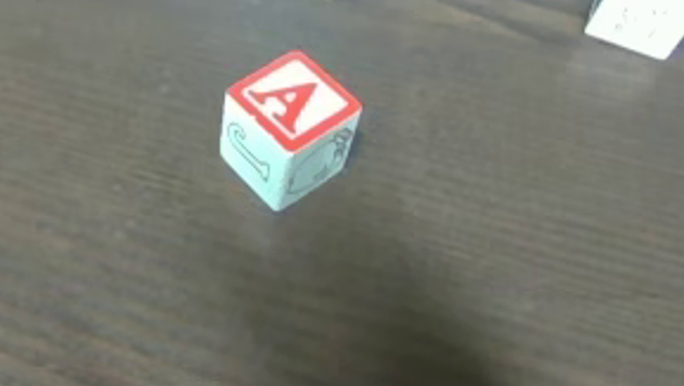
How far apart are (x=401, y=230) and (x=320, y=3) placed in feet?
0.335

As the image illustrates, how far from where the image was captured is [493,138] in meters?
0.272

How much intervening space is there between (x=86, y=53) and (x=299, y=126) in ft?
0.306

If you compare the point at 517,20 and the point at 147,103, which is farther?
the point at 517,20

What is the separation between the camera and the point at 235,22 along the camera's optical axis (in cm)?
28.3

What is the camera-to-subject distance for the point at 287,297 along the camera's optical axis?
0.223 meters

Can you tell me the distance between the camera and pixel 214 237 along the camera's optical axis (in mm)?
229

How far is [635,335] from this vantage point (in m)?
0.239

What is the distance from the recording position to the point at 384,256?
23.7 centimetres

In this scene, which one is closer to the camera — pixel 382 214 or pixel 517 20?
pixel 382 214

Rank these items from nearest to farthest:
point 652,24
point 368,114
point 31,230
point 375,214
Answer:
point 31,230 → point 375,214 → point 368,114 → point 652,24

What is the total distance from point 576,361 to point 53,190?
0.526 ft

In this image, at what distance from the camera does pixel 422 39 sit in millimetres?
295

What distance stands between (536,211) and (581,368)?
0.169ft

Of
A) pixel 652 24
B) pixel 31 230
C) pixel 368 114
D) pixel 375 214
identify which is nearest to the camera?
pixel 31 230

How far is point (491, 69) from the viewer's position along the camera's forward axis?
11.47 inches

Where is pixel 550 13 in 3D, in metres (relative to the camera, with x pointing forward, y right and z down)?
(0.315, 0.078, -0.069)

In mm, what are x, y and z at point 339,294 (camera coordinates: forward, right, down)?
(227, -2, 29)

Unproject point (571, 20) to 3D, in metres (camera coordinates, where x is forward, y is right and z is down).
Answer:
(0.315, 0.085, -0.066)

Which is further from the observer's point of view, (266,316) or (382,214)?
(382,214)

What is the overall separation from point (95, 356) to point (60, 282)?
2.5 centimetres

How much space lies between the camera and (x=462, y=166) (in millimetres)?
263

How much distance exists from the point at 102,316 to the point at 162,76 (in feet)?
0.303
